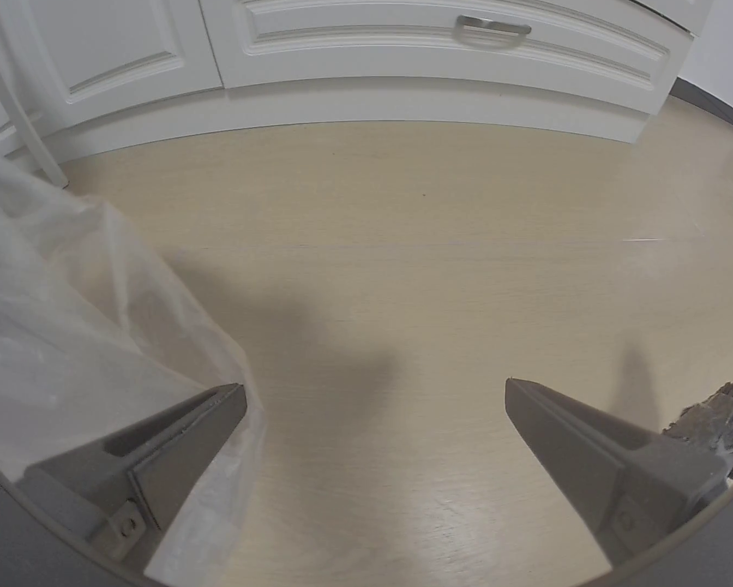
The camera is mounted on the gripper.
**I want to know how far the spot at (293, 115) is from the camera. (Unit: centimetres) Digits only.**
40.1

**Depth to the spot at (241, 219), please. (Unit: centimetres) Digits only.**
32.1

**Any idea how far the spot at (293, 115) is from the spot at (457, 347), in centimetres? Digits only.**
42.3

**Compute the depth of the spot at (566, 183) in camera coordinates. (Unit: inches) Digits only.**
13.5

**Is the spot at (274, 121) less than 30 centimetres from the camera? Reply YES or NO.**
NO

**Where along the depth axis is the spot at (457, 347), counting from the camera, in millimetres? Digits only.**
245

